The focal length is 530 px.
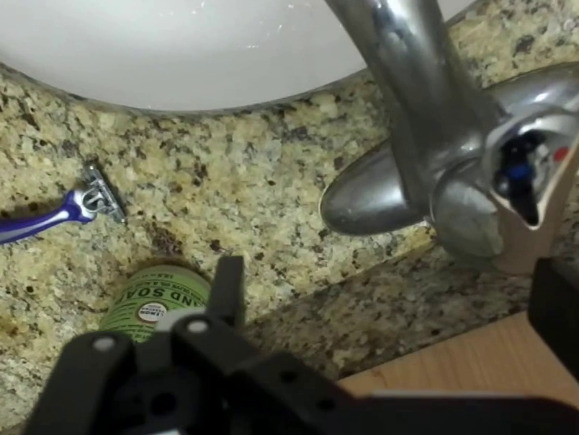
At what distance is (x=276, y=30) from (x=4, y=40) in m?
0.147

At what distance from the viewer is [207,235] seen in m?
0.313

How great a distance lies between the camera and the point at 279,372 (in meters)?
0.093

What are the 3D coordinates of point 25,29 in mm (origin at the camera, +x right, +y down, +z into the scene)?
(-140, -100, 280)

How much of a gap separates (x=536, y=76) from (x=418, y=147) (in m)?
0.080

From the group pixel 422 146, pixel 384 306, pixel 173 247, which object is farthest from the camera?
pixel 173 247

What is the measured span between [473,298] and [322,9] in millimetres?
159

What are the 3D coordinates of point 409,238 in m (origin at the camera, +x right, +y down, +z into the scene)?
(0.070, 0.012, 0.306)

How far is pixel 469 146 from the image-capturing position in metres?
0.217

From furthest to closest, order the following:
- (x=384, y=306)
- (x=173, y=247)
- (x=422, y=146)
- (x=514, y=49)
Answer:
(x=173, y=247) → (x=384, y=306) → (x=514, y=49) → (x=422, y=146)

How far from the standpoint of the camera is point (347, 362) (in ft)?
0.842

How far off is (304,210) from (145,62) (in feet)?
0.388

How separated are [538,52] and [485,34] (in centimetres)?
2.8

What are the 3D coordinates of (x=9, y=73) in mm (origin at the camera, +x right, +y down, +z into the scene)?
(-151, -77, 285)

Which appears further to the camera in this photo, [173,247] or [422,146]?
[173,247]

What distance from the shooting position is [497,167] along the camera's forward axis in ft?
0.678

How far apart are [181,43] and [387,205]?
0.452 ft

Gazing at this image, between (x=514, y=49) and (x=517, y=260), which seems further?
(x=514, y=49)

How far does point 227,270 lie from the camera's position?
0.144 m

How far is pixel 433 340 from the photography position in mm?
240

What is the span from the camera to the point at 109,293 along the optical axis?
337 millimetres

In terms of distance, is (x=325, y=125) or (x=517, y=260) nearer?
(x=517, y=260)

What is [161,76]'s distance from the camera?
0.286 metres
